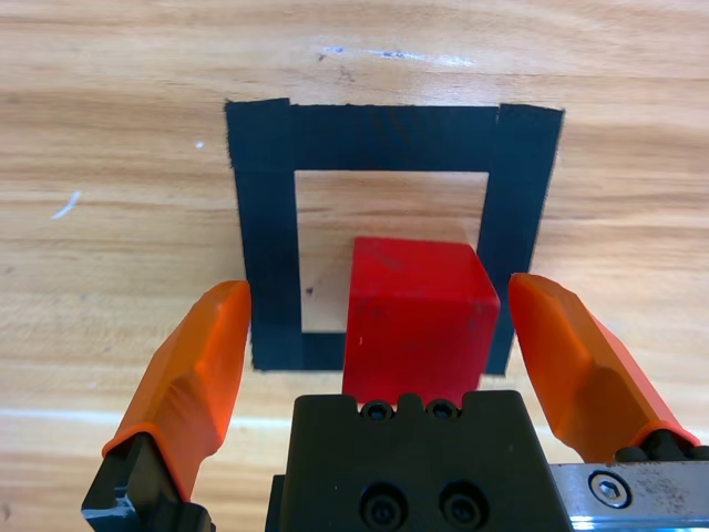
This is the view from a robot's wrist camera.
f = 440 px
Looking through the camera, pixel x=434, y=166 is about 14 centimeters away.
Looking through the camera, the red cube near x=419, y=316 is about 11 centimeters away.
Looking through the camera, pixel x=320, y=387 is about 18 centimeters away.
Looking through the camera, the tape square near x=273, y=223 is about 15 centimeters away.
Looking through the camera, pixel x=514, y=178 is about 14 centimeters away.
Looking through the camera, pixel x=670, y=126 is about 13 centimeters away.
